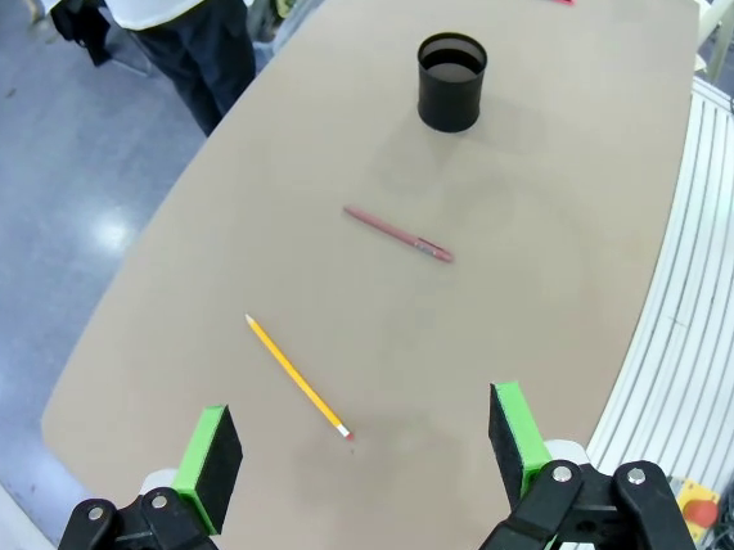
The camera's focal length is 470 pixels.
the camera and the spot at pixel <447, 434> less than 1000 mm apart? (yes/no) Yes
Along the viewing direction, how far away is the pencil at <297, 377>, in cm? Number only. 49.8
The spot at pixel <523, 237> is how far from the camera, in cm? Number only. 52.5
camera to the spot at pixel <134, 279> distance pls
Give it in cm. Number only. 56.4
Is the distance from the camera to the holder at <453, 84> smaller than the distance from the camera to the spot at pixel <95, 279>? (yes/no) Yes
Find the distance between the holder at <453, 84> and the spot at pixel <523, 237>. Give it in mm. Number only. 194
